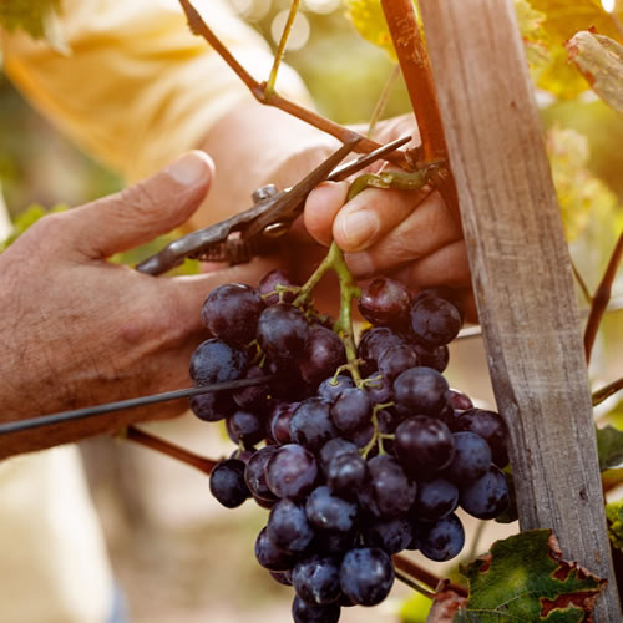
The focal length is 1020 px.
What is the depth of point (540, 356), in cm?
31.2
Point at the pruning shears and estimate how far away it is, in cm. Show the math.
Pixel: (261, 216)
Edge pixels: (148, 273), (408, 136)
Apparent size = sqrt((408 - 148)^2 + (273 - 136)^2) = 294 px
Actual size: about 11.1 cm
Distance = focal length * actual size / apparent size = 1020 * 11.1 / 294 = 38.5 cm
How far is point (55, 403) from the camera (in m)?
0.44
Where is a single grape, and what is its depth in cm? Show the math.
Pixel: (232, 313)
Edge pixels: (227, 342), (238, 283)
Apparent size = sqrt((238 - 227)^2 + (342 - 283)^2) = 60 px
Actual size: about 2.0 cm
Distance = focal length * actual size / apparent size = 1020 * 2.0 / 60 = 34.0 cm
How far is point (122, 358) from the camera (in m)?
0.44
